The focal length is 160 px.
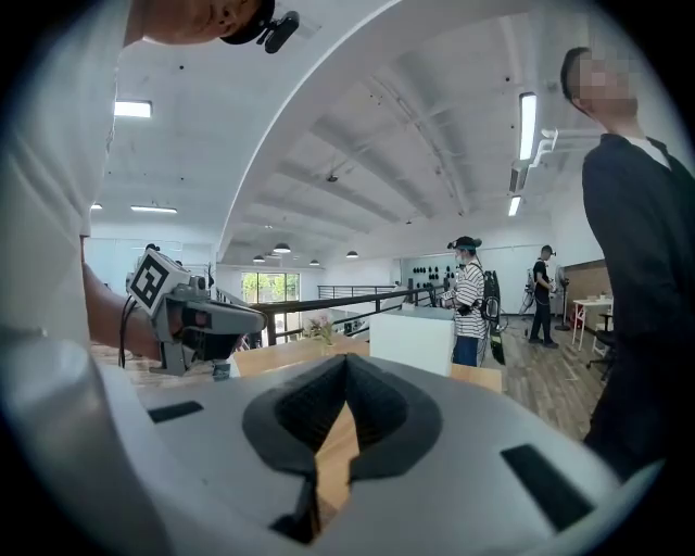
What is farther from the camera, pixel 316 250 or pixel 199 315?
pixel 316 250

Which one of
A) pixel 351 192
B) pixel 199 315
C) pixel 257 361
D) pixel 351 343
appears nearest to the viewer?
pixel 199 315

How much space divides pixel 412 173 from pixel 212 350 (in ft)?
14.055

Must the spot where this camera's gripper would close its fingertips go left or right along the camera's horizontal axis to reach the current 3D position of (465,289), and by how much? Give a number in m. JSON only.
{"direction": "right", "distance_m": 0.994}

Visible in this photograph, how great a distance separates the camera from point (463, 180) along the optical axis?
3.108m

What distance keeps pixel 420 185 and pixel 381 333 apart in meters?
4.458

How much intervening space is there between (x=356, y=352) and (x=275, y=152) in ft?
4.979

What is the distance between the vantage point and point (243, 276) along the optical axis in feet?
19.875

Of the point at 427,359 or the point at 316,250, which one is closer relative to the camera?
the point at 427,359

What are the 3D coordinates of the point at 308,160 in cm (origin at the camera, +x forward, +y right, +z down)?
(295.9, -80.0, -238.3)

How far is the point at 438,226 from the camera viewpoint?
5485 mm

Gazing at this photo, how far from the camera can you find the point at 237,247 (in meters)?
6.190

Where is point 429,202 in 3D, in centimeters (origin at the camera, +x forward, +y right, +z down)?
(462.0, 260.3, -227.8)

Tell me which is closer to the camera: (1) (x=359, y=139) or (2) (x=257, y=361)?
(2) (x=257, y=361)

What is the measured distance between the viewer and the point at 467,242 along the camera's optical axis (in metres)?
1.303

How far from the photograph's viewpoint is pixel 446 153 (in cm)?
233.5

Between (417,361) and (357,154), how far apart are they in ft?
8.666

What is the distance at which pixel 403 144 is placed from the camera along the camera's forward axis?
95.71 inches

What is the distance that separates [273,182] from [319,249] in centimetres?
365.2

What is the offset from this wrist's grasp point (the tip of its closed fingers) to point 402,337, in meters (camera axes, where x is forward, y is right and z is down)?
(0.326, 0.163, 0.125)

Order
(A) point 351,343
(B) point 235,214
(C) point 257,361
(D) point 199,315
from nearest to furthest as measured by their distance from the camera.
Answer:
(D) point 199,315
(C) point 257,361
(A) point 351,343
(B) point 235,214

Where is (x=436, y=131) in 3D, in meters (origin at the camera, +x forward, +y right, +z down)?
(1.916, 1.413, -2.272)

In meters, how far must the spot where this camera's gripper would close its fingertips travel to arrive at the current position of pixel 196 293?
0.229

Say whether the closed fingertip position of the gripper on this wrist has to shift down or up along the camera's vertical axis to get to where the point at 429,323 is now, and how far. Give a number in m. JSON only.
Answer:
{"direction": "down", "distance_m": 0.072}

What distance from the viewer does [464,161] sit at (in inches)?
96.11

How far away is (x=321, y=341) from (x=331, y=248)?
21.237 ft

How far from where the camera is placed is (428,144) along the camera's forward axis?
2.045 m
